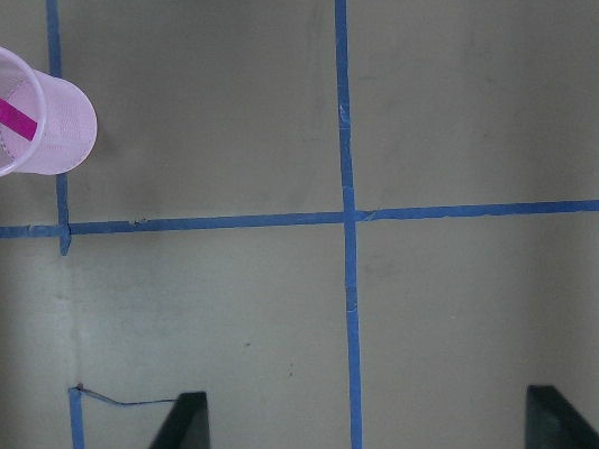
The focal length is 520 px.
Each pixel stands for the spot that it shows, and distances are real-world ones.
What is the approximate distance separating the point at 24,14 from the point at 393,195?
35.0 cm

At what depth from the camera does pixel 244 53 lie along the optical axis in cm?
44.6

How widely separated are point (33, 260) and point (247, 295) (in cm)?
18.7

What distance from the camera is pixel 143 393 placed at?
47.2 centimetres

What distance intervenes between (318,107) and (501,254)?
210 millimetres

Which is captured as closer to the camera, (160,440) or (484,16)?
(160,440)

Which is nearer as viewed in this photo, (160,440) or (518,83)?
(160,440)

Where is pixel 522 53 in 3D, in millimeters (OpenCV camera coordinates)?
(196, -152, 444)

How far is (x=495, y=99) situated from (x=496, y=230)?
0.117 meters

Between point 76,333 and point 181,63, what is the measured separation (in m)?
0.252

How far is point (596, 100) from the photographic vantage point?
1.466ft

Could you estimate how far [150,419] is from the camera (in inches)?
18.65

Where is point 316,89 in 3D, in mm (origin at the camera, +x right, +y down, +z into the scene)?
(15, -118, 448)

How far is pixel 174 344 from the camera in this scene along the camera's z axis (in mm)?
468

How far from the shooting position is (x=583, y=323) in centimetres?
46.5

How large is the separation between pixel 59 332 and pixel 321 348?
0.754ft

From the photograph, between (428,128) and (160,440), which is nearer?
(160,440)

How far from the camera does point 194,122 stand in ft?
1.480

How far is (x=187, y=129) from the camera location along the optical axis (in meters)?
0.452

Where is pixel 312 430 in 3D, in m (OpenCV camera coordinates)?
(0.012, 0.186, 0.474)

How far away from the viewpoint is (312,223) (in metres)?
0.458
